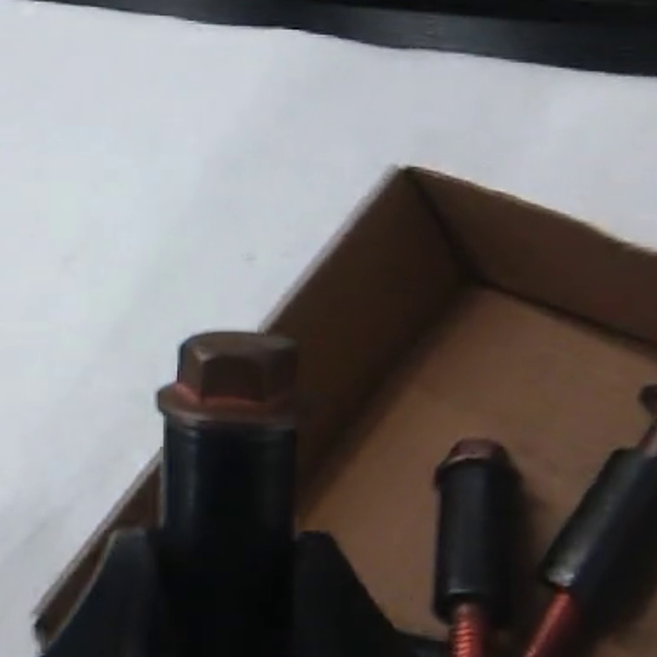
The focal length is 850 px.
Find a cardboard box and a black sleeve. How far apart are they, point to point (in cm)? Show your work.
Cardboard box: at (348, 318), depth ≈ 23.5 cm
Black sleeve: at (226, 517), depth ≈ 10.0 cm
Gap across the image ≈ 4.6 cm
Depth gap = 23.5 - 10.0 = 13.5 cm
Distance = √(gap across the image² + depth gap²) = √(4.6² + 13.5²) = 14.3 cm
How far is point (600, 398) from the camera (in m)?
0.20
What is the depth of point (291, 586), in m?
0.10
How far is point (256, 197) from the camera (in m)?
0.32
